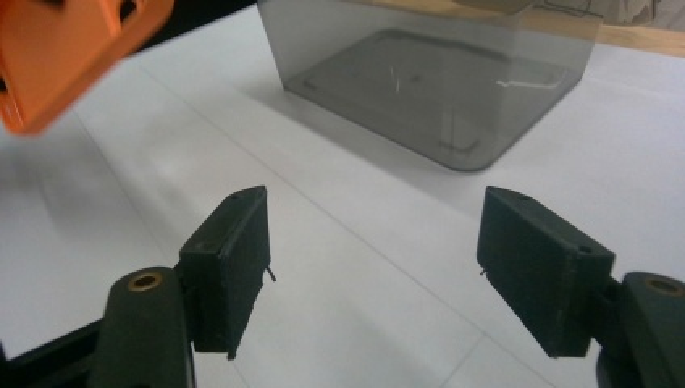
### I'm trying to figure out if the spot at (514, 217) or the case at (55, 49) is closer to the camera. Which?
the spot at (514, 217)

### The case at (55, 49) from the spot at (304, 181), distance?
153 mm

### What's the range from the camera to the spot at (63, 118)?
380 mm

